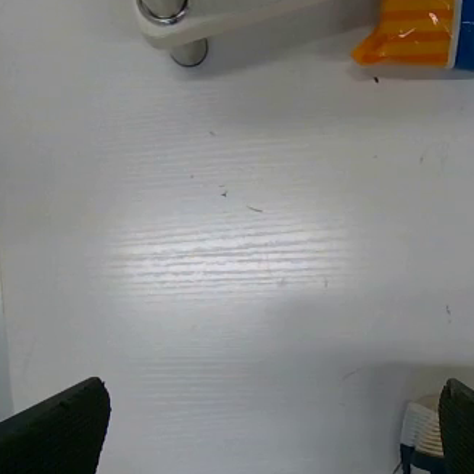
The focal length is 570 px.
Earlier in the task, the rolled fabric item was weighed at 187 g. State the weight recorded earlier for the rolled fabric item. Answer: The rolled fabric item weighed 187 g.
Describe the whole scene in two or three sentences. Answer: A mostly empty white surface with a wood-grain texture and scattered dark specks fills the view, with light reflecting off its middle. At the top are part of a white item with a shiny metal leg and an orange and blue package. Dark gripper fingers show in the bottom corners, and a rolled, ribbed fabric item with dark and white bands sits at the bottom right.
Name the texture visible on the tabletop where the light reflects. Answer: Wood-grain ridges
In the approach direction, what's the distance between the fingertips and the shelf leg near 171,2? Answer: The along-axis distance from the fingertips to the shelf leg near 171,2 works out to 0.230m.
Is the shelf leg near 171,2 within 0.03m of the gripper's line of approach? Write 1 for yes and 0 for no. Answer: 0
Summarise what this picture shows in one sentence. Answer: A pale tabletop is seen from above between two dark gripper fingers, with a few objects partly visible around its edges.
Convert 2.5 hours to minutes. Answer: 150 minutes
